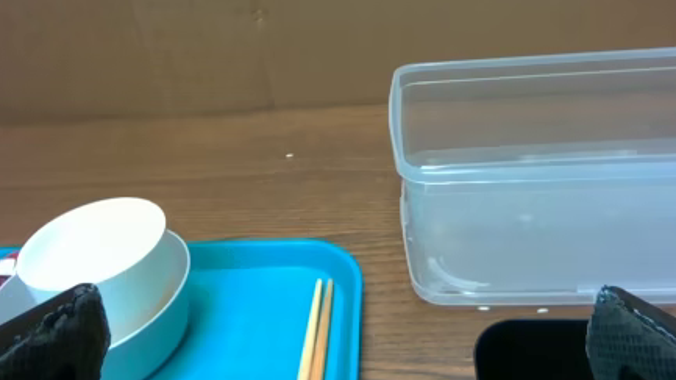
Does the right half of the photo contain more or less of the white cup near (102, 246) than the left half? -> Less.
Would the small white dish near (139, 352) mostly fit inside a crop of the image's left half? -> Yes.
